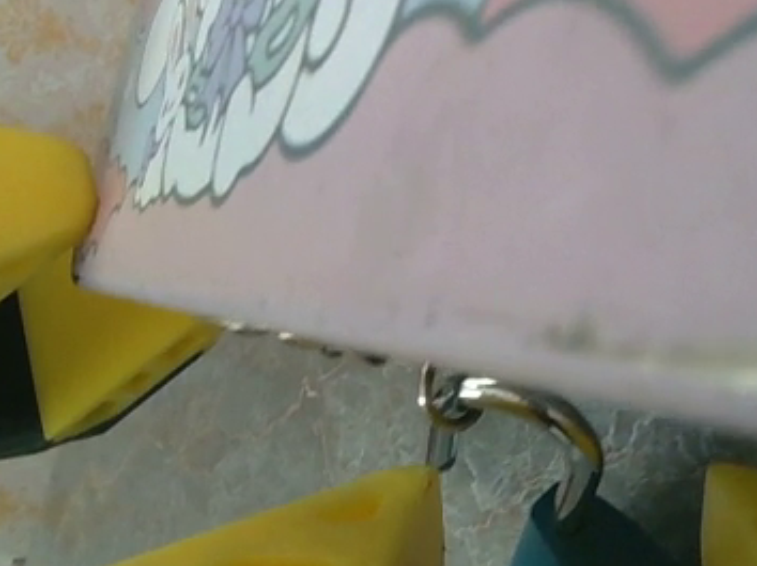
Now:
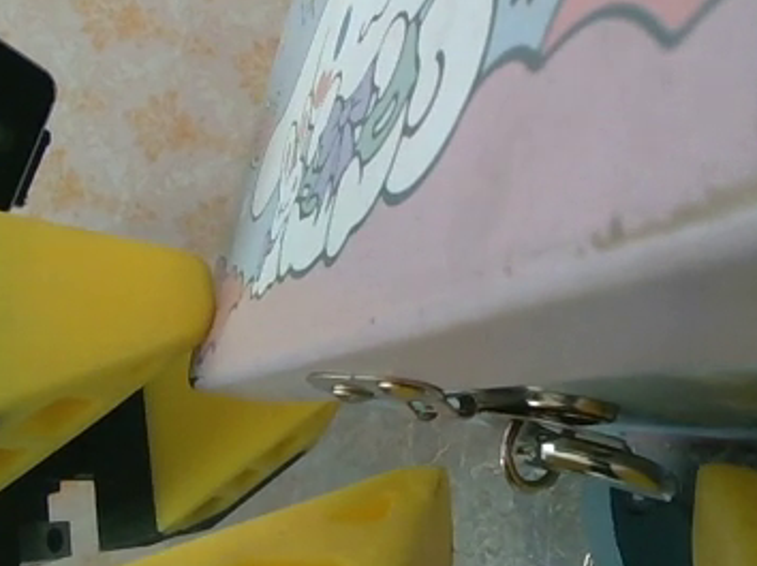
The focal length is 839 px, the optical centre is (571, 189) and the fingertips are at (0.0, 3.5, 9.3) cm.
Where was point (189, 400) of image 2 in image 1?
[72, 299]
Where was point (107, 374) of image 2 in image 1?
out of view
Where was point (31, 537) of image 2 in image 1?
out of view
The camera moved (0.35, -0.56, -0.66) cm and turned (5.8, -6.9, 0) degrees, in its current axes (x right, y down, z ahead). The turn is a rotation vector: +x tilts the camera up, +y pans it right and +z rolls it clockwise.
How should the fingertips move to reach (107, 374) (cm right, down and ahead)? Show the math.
Same point in image 1: out of view, so can't triangulate
Estimated depth ≈ 13.2 cm
Right of the camera = (x - centre x) × depth / focal length = (107 - 571) × 13.2 / 839 = -7.3 cm
Down from the camera = (y - centre y) × depth / focal length = (374 - 189) × 13.2 / 839 = 2.9 cm
From the fingertips = (right, down, depth) - fingertips = (-7.3, 2.9, 13.2) - (0.0, 3.5, 9.3) = (-7.3, -0.6, 3.9) cm
Between the fingers? no
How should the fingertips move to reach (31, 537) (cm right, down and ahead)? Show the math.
Same point in image 1: out of view, so can't triangulate
Estimated depth ≈ 20.0 cm
Right of the camera ≈ -13.1 cm
Down from the camera ≈ 8.4 cm
From the fingertips = (right, down, depth) - fingertips = (-13.1, 8.4, 20.0) - (0.0, 3.5, 9.3) = (-13.1, 4.9, 10.7) cm
Between the fingers? no
